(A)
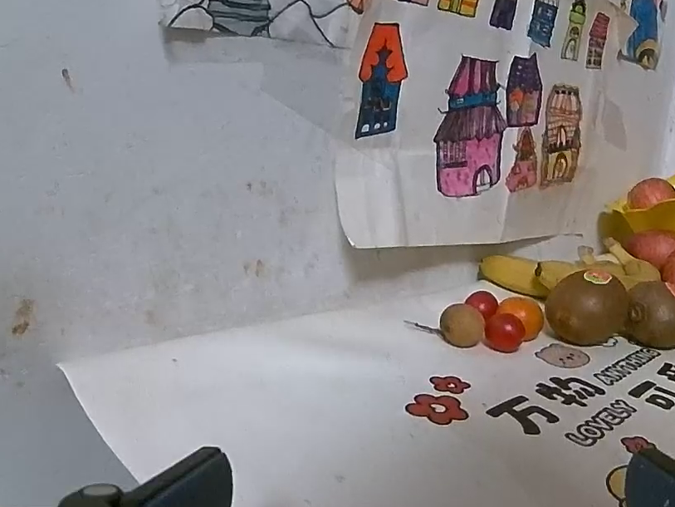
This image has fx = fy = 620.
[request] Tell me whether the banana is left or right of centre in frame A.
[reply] right
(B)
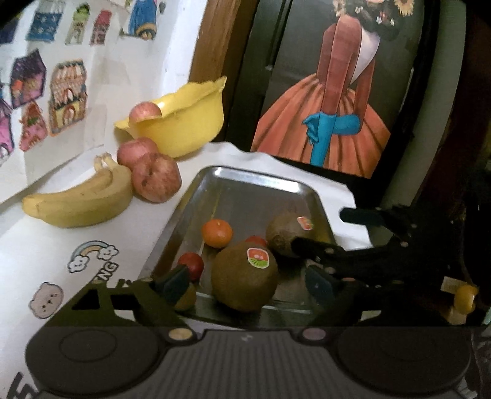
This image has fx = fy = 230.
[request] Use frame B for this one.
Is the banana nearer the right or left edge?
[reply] left
